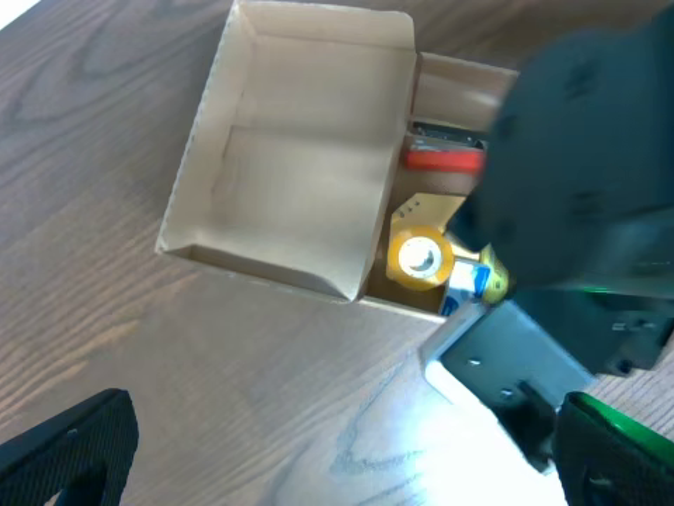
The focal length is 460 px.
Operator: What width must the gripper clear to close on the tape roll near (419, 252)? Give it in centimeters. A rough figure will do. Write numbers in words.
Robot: Six centimetres.
